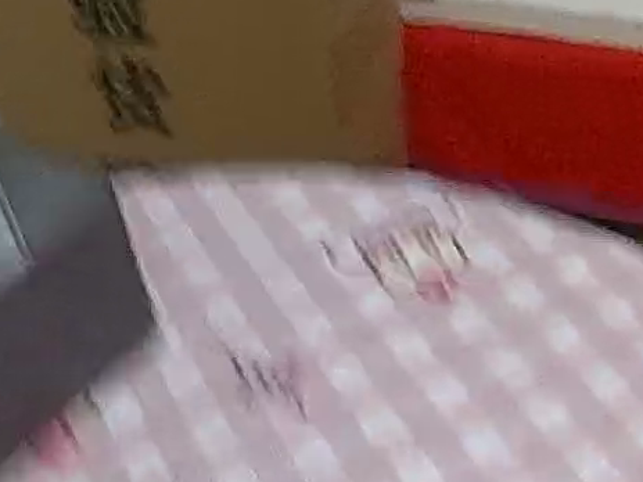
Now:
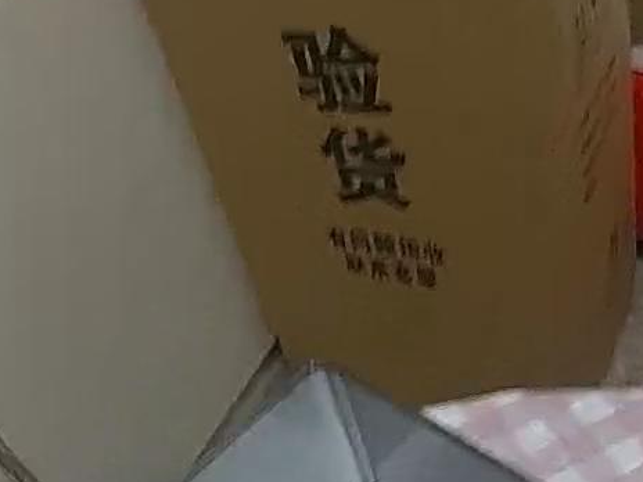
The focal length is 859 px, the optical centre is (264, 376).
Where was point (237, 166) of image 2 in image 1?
[22, 100]
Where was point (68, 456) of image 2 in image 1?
out of view
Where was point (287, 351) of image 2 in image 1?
hidden
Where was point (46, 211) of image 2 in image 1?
out of view
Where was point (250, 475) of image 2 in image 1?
out of view
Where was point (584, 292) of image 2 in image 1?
hidden
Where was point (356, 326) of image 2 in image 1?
hidden
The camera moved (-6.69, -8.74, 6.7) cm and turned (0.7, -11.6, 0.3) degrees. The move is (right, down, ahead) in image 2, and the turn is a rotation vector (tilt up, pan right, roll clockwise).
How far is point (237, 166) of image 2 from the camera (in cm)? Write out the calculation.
In image 1: (22, 100)
Lens distortion: too large to triangulate
Depth by eye ≈ 100.5 cm
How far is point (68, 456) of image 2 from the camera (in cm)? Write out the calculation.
In image 1: out of view, so can't triangulate
Depth by eye ≈ 95.9 cm
